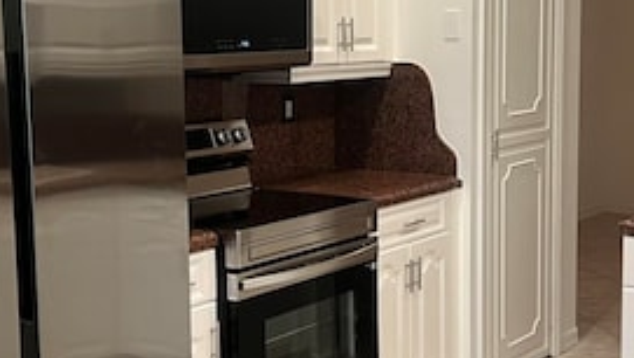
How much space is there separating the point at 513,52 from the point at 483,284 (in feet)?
3.05

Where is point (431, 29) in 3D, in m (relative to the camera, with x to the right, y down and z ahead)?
(0.44, -0.58, 4.24)

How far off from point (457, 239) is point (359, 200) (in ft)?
2.43

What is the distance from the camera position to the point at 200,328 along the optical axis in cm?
310

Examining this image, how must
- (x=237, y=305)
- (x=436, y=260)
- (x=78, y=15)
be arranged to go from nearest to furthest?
(x=78, y=15)
(x=237, y=305)
(x=436, y=260)

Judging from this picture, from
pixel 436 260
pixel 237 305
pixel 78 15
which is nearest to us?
pixel 78 15

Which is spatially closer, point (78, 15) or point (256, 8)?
point (78, 15)

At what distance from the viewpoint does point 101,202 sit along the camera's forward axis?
2458 millimetres

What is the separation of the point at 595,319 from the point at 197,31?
10.1 ft

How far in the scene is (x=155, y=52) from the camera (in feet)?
8.38

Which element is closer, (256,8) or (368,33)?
(256,8)

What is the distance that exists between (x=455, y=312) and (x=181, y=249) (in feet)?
6.10

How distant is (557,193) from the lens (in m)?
4.83

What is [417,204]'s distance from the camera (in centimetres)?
400

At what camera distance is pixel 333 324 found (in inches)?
141

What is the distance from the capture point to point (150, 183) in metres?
2.57

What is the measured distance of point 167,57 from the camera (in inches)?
102

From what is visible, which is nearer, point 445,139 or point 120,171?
point 120,171

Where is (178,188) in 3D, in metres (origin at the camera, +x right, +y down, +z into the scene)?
(-0.33, 0.02, 2.65)

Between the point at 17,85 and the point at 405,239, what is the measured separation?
1.95 m

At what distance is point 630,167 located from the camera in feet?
26.6

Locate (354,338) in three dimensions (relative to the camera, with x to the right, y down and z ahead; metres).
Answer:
(0.12, 0.53, 3.66)

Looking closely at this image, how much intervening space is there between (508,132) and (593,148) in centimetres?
401
